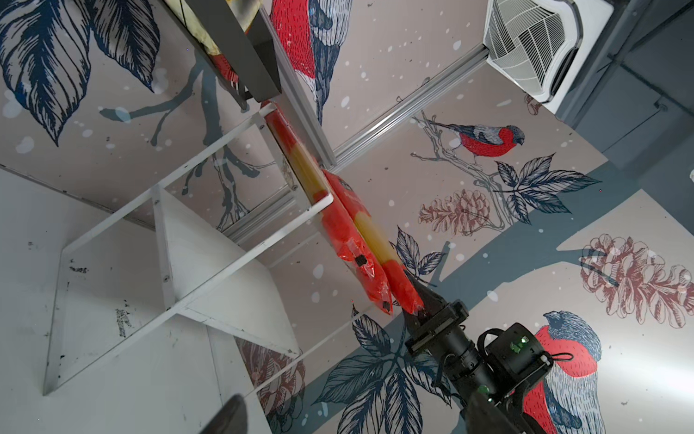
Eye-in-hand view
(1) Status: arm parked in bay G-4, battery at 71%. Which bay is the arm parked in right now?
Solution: Bay G-4
(2) Is the surface at (546, 413) located more distant from the camera compared to the surface at (437, 135)? Reply YES or NO.
Solution: NO
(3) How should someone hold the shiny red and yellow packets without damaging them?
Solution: Gently, without tearing the wrapping
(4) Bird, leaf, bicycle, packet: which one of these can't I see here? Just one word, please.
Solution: Bicycle
(5) Please report the distance between the lens and the red packets seen at (346, 225). Measure in cm. No need to be exact. Number only.
Solution: 33
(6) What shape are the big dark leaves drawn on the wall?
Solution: They are oval with pointed tips.
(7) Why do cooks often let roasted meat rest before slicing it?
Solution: Resting helps the meat keep more of its juices when it is cut.
(8) What is the depth separation between the surface at (175, 415) and the surface at (467, 51), the farther of the two in cm? No need to be exact. Number only.
Solution: 42
(9) Tell me the depth offset from the surface at (52, 368) to the surface at (126, 18). Measure in cm. No need to be exact. Number only.
Solution: 10
